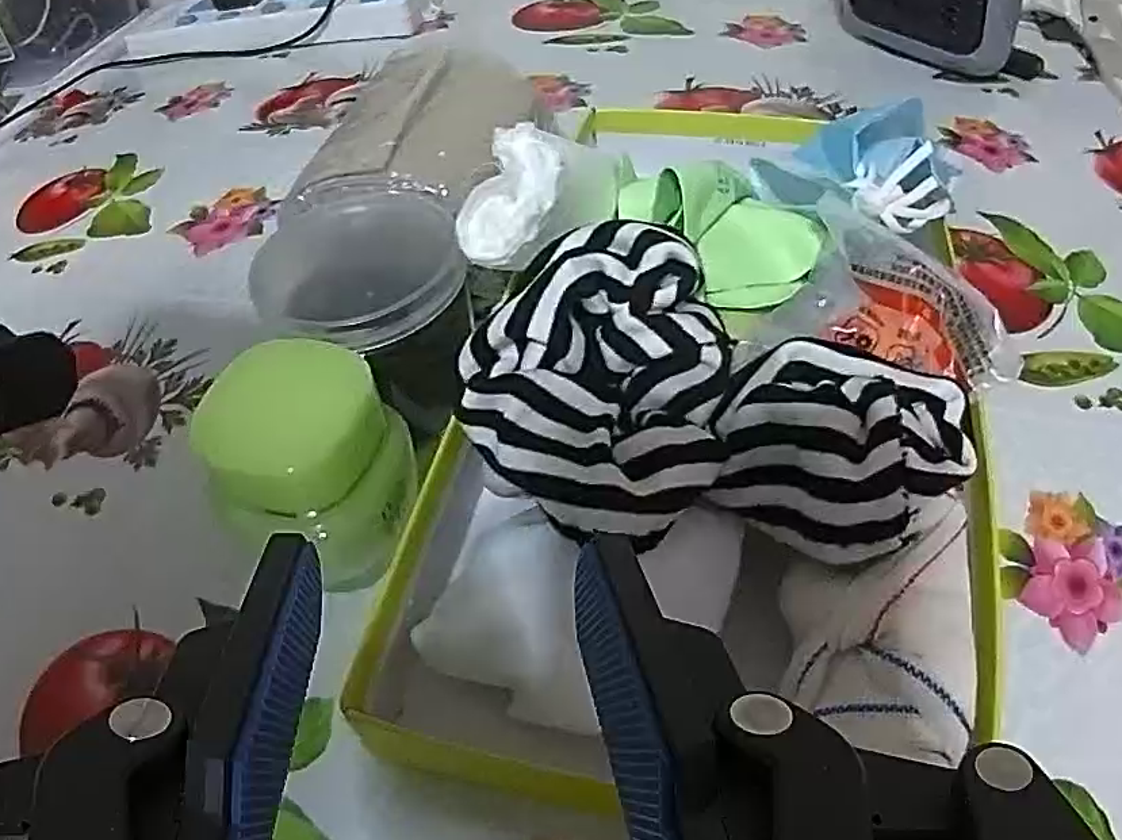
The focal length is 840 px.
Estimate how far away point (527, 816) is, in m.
0.183
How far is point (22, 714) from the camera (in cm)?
22.4
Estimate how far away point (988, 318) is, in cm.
20.3
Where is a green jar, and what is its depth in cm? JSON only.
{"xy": [298, 445], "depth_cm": 20.8}
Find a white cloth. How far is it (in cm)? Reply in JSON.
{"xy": [885, 671], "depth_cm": 14.5}
